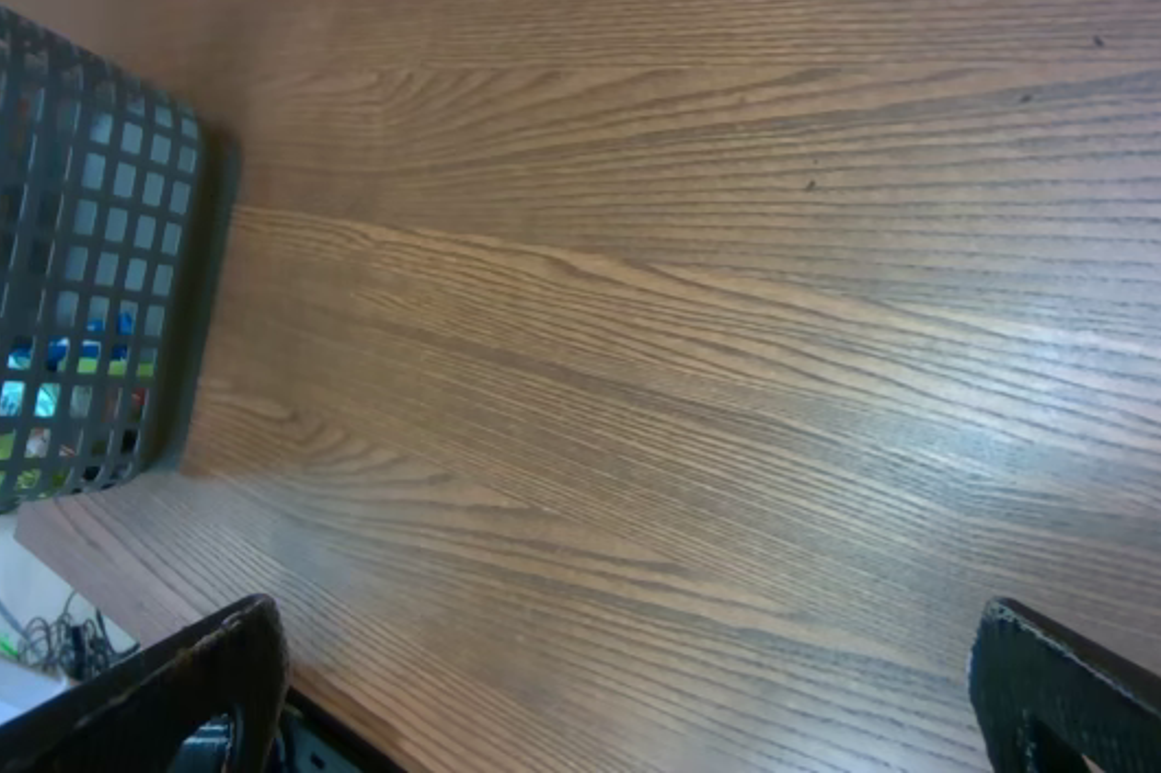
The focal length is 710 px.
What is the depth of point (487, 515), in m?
0.47
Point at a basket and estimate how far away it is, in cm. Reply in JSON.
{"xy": [84, 169], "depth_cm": 54.0}
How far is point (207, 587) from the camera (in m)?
0.63
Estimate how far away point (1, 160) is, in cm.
49.5
